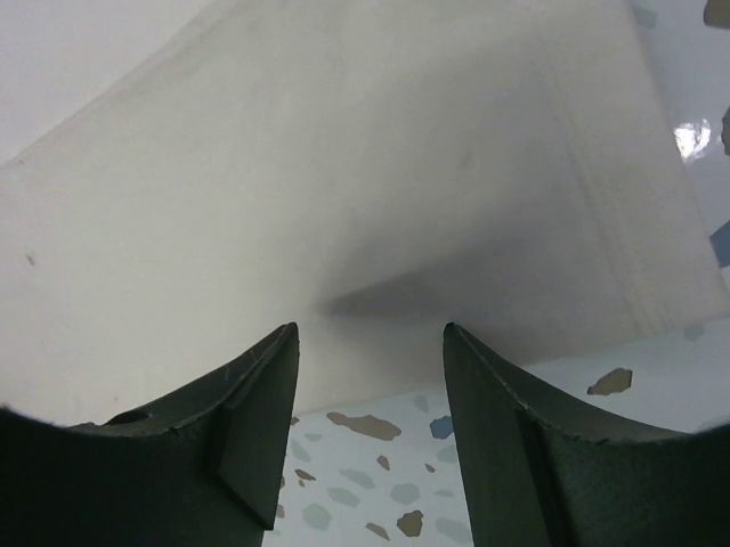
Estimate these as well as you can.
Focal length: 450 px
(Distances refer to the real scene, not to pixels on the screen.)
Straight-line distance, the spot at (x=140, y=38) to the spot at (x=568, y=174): 135 mm.
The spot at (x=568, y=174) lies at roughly 121 mm from the camera.
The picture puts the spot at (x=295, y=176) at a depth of 144 mm.
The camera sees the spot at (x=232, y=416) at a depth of 79 mm.
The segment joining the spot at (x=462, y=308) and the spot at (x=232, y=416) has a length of 89 mm.
